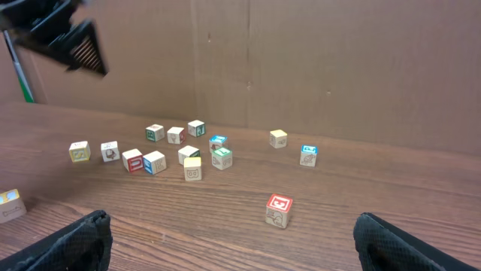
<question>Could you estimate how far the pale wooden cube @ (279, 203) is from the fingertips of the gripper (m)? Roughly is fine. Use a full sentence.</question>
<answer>The pale wooden cube @ (279, 203) is located 0.25 metres from the end effector's fingertips.</answer>
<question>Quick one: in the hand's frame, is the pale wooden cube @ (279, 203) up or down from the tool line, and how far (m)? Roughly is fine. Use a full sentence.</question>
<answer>The gripper's vertical error to the pale wooden cube @ (279, 203), expressed in its own frame, is 0.15 metres down.</answer>
